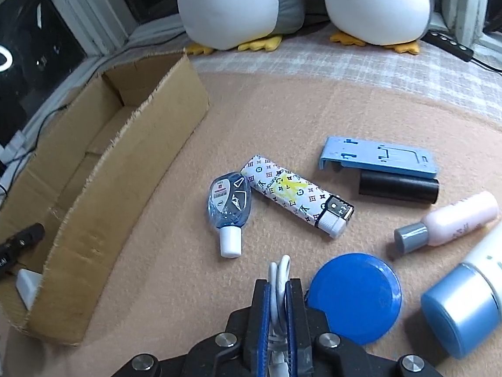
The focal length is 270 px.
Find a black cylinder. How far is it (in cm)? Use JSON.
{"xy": [399, 189], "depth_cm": 15.3}
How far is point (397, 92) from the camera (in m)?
0.205
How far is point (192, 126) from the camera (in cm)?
22.4
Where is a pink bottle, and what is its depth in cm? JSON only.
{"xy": [451, 224], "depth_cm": 12.9}
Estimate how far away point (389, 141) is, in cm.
18.4
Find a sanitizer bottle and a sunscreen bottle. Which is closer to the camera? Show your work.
Sanitizer bottle: at (228, 211), depth ≈ 16.7 cm
Sunscreen bottle: at (499, 272), depth ≈ 10.0 cm
Comparison: 10.0 < 16.7
Closer: sunscreen bottle
